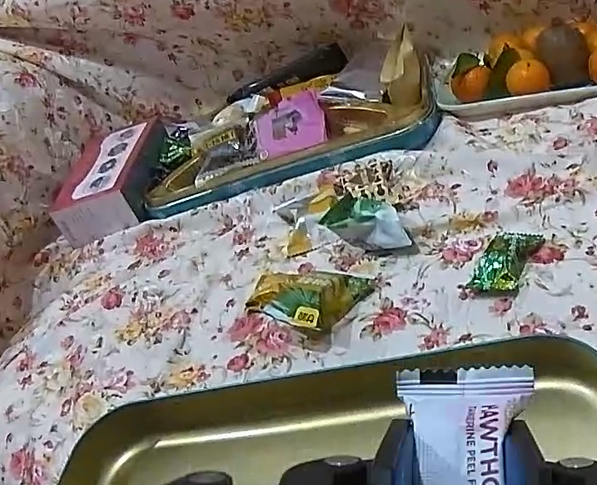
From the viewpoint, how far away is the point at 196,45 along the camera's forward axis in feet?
2.332

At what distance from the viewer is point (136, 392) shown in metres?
0.428

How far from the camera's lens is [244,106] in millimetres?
679

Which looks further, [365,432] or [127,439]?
[127,439]

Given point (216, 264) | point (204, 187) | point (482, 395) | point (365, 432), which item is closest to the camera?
point (482, 395)

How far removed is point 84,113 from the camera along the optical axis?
0.727m

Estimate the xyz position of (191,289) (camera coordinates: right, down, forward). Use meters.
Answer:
(-0.089, 0.037, 0.508)

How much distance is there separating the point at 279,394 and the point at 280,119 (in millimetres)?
324

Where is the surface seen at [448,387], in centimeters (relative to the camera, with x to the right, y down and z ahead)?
(3.1, 3.1, 12.7)

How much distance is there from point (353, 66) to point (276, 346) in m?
0.333

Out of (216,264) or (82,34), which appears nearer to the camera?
(216,264)

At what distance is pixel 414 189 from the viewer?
0.492 meters

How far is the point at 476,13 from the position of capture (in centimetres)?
61.3

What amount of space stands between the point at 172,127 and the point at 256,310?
1.293 feet

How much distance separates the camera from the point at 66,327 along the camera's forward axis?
53.2 centimetres

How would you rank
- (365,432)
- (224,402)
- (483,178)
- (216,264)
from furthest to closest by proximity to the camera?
(216,264), (483,178), (224,402), (365,432)

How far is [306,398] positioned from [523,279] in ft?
0.483

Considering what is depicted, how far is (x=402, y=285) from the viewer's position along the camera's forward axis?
40.3 cm

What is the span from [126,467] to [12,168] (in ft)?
1.327

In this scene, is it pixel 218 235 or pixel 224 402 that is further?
pixel 218 235

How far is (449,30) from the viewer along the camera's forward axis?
2.096 ft

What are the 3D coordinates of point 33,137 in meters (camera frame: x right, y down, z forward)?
(-0.312, -0.120, 0.669)

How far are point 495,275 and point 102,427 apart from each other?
0.856 feet
